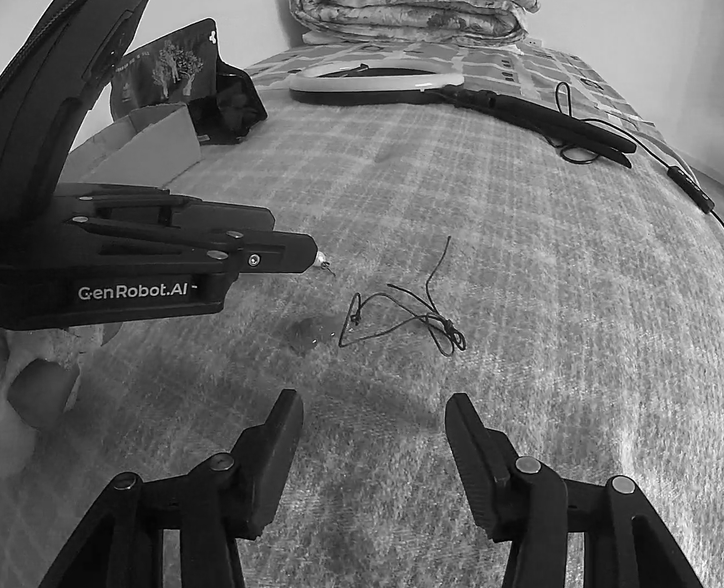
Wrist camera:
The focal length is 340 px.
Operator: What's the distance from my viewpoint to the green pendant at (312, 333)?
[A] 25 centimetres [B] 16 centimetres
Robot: B
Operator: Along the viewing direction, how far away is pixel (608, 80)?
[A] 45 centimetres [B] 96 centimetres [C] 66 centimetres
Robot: B
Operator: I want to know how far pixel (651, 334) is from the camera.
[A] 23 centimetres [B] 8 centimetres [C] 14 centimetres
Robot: C
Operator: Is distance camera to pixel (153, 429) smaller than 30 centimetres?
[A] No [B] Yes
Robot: B
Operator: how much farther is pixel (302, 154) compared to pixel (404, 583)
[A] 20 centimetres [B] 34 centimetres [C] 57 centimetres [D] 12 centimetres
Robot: A
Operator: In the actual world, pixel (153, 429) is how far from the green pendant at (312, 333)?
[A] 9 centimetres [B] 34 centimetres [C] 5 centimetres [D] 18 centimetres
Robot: A
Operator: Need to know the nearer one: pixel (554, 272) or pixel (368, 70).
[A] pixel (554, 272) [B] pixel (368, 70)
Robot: A
